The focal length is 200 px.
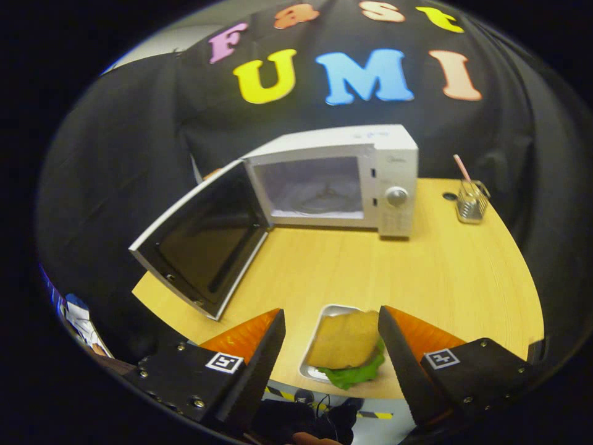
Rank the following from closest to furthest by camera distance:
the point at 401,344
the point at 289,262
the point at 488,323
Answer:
the point at 401,344 → the point at 488,323 → the point at 289,262

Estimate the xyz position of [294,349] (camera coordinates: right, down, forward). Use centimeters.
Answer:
(-1.3, 23.6, 27.0)

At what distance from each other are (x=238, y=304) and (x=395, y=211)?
1.330 ft

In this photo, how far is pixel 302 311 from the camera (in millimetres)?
337

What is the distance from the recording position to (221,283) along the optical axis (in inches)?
15.48

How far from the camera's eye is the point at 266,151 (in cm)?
46.2

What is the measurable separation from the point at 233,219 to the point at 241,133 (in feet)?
2.072

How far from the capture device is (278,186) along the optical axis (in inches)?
23.70

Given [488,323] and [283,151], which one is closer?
[488,323]

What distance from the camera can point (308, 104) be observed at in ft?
2.261

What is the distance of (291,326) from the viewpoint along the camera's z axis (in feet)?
1.025

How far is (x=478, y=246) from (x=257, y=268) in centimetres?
54.7

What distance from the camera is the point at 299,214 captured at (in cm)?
56.9

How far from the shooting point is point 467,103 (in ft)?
1.349

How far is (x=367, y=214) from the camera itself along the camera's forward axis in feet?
1.527

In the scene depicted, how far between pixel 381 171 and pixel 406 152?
0.213 ft

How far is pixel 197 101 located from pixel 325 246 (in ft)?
3.415

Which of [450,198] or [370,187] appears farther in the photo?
[450,198]

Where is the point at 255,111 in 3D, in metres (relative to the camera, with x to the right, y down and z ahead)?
(-0.207, -0.566, 0.770)

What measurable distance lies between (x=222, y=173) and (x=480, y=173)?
916 millimetres

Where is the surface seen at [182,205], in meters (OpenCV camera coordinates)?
(-0.200, -0.035, 0.312)

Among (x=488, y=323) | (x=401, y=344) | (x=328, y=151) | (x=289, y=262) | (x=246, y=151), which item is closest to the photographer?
(x=401, y=344)
